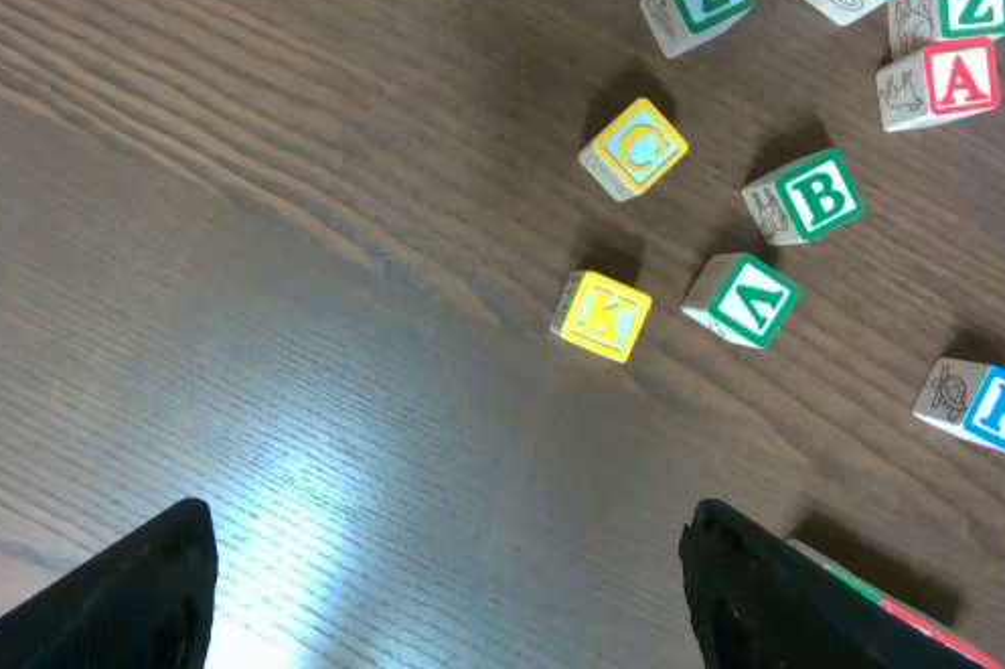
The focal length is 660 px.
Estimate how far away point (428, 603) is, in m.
0.307
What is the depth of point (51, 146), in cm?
29.7
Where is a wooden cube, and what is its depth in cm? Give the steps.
Pixel: (801, 201)
Edge pixels: (786, 165), (822, 236)
Apparent span = √((822 − 786)² + (236 − 165)²) = 80 px
Actual span ≈ 3.3 cm
Depth = focal length × actual span / apparent span = 660 × 3.3 / 80 = 27.2 cm
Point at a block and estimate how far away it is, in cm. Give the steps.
Pixel: (639, 149)
Edge pixels: (607, 125), (659, 177)
Apparent span = √((659 − 607)² + (177 − 125)²) = 74 px
Actual span ≈ 3.0 cm
Depth = focal length × actual span / apparent span = 660 × 3.0 / 74 = 26.8 cm
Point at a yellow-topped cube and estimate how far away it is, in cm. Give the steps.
Pixel: (604, 307)
Edge pixels: (586, 350), (614, 283)
Apparent span = √((614 − 586)² + (350 − 283)²) = 73 px
Actual span ≈ 3.0 cm
Depth = focal length × actual span / apparent span = 660 × 3.0 / 73 = 27.1 cm
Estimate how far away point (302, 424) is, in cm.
30.3
